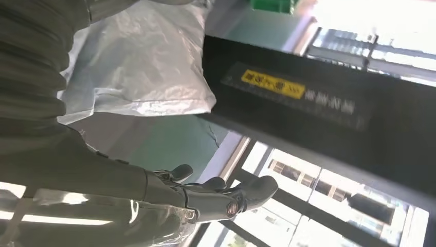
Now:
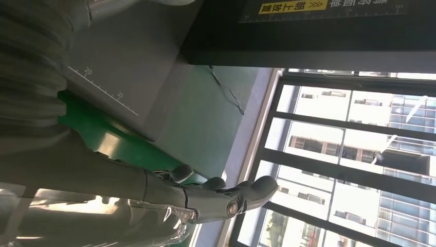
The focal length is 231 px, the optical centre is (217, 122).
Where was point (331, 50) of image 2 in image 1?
[294, 143]
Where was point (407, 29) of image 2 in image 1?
[362, 146]
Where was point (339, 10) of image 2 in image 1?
[310, 105]
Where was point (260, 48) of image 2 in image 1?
[233, 117]
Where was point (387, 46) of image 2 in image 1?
[342, 157]
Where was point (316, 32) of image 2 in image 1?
[285, 119]
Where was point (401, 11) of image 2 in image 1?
[361, 126]
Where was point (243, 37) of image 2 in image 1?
[221, 99]
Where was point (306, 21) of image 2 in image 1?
[280, 104]
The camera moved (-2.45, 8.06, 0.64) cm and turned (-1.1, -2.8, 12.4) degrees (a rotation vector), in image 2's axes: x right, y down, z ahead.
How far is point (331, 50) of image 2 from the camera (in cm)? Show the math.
In image 1: (294, 143)
Lens distortion: small
With the camera's turn undone = (294, 143) rotated by (1.1, 2.8, -12.4) degrees = (309, 120)
Parallax in y = 120 − 50 = 70 px
Pixels from centre = 120 − 122 = -2 px
Depth = (focal length × move down − pixels from centre × move ahead) / parallax = (231 × 8.06 − (-2) × 0.64) / 70 = (1861.86 − (-1.28)) / 70 = 1863.14 / 70 = 26.6 cm
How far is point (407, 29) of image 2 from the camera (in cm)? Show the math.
In image 1: (362, 146)
Lens distortion: small
With the camera's turn undone = (362, 146) rotated by (1.1, 2.8, -12.4) degrees = (379, 108)
Parallax in y = 108 − 29 = 79 px
Pixels from centre = 108 − 122 = -14 px
Depth = (focal length × move down − pixels from centre × move ahead) / parallax = (231 × 8.06 − (-14) × 0.64) / 79 = (1861.86 − (-8.96)) / 79 = 1870.82 / 79 = 23.7 cm
